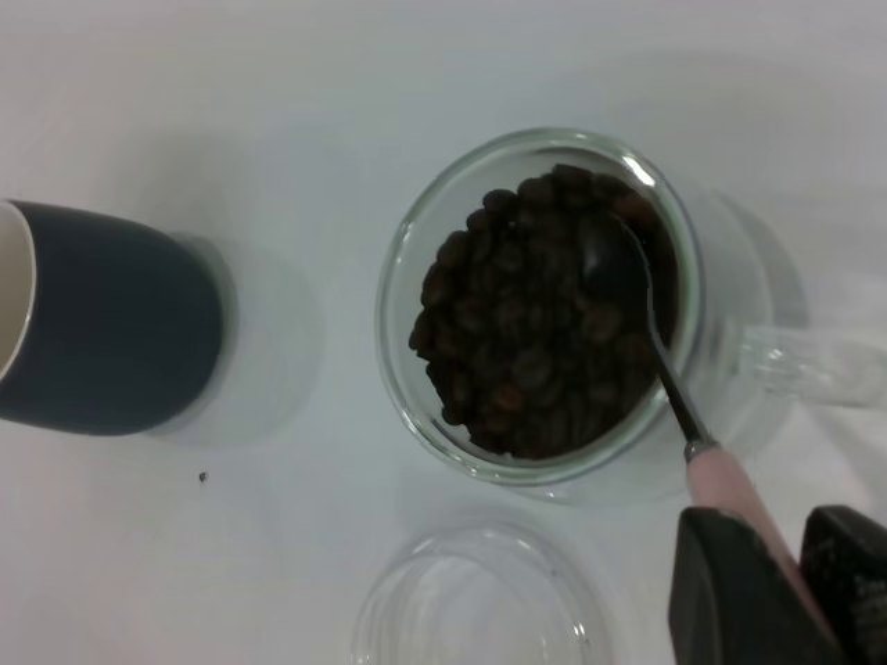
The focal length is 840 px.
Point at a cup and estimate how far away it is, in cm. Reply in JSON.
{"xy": [112, 312], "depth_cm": 32.0}
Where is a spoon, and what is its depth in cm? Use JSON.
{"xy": [617, 276], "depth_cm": 20.9}
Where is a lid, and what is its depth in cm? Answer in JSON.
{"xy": [478, 592], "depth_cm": 29.0}
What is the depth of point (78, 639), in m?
0.39
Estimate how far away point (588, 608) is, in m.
0.27
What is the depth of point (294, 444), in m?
0.34
